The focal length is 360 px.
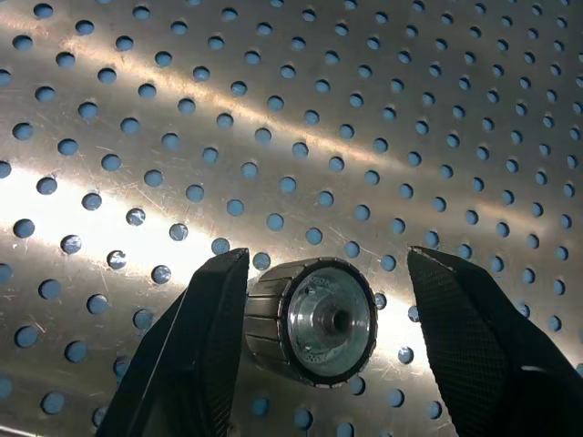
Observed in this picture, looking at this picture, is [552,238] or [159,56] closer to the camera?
[159,56]

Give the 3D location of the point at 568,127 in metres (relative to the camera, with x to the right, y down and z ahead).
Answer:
(0.180, -0.058, 0.227)

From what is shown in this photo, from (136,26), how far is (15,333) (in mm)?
143

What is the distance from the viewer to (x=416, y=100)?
20.3cm

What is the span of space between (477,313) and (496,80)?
0.207 metres

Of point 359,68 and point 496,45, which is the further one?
point 496,45

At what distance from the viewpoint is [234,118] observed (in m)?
0.172

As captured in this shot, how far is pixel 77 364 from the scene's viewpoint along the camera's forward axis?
5.25 inches

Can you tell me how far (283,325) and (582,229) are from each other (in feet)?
0.665

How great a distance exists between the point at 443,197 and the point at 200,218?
0.416ft

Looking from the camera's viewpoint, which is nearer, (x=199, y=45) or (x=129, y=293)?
(x=129, y=293)

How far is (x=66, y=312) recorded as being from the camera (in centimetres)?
13.6

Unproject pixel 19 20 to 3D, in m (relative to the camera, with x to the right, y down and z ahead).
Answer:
(-0.118, -0.087, 0.158)

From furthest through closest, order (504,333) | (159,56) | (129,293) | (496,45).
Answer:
(496,45) → (159,56) → (129,293) → (504,333)

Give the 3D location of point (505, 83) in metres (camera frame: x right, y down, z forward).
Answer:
(0.137, -0.084, 0.223)

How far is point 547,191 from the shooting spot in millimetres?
211

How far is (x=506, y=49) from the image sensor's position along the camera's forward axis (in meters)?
0.230

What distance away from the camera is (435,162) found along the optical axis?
0.196 metres

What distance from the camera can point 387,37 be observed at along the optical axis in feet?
0.679

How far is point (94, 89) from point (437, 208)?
0.581ft

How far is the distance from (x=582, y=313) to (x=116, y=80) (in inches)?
10.66

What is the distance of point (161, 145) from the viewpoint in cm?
16.1

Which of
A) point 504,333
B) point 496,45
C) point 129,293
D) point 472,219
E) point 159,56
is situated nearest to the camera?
point 504,333
